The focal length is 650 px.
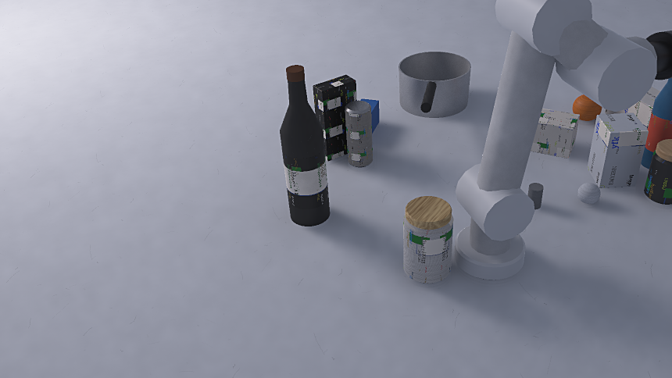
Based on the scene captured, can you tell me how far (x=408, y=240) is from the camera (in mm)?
1031

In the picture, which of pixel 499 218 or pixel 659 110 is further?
pixel 659 110

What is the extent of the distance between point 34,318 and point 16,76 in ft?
3.499

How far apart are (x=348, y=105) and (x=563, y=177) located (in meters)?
0.453

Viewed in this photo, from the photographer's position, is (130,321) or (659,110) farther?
(659,110)

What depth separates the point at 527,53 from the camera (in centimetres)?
87.7

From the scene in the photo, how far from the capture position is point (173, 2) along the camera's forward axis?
2.332 metres

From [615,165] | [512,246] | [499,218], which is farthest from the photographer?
[615,165]

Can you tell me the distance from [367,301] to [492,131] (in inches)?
13.04

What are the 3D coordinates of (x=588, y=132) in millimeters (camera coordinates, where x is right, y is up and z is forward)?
(557, 125, 1426)

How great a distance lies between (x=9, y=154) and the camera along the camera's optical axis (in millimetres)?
1503

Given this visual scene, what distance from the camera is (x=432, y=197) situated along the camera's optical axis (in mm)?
1043

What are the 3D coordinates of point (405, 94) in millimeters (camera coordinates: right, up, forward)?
(164, 224, 1532)

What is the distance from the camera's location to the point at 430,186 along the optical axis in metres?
1.293

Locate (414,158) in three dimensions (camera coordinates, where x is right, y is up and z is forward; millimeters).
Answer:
(167, 64, 1380)

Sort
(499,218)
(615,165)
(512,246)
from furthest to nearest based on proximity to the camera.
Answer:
(615,165)
(512,246)
(499,218)

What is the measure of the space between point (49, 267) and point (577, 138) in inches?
43.06

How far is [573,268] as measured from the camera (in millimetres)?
1074

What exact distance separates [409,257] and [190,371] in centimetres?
37.9

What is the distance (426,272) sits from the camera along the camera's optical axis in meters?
1.045

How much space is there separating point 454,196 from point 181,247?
1.722 ft

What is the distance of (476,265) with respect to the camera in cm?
105.2
